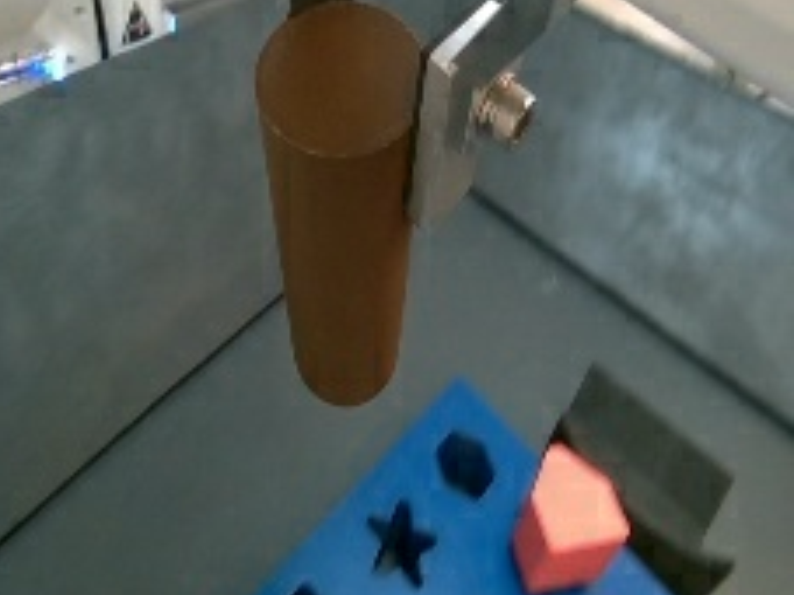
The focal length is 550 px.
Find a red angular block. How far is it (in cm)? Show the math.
Pixel: (571, 526)
Opposite edges: (527, 511), (621, 549)
Apparent span = sqrt((621 - 527)^2 + (549 - 511)^2) = 101 px
Physical span ≈ 5.7 cm
Distance = focal length * physical span / apparent span = 550 * 5.7 / 101 = 31.0 cm
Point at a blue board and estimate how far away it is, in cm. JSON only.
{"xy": [438, 519], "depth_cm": 36.6}
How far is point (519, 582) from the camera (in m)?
0.35
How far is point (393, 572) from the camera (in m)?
0.34
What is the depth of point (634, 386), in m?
0.52
